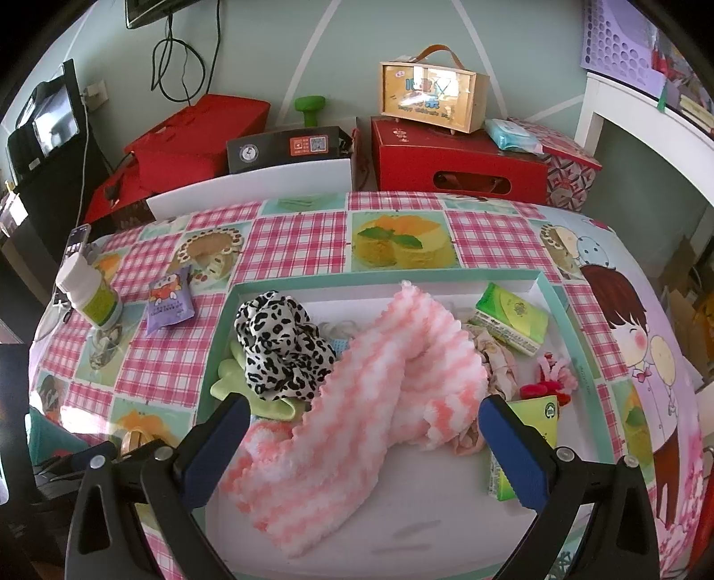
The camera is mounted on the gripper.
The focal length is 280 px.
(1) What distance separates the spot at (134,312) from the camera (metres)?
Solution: It's roughly 0.255 metres from the lens.
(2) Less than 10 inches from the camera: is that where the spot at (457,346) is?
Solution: yes
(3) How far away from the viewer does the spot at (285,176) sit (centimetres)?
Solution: 37.4 centimetres or so.
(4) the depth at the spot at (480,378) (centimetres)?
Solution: The spot at (480,378) sits about 15.1 centimetres away.
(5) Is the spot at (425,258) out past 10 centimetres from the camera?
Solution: yes
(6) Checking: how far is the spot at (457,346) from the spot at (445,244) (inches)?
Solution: roughly 6.0 inches
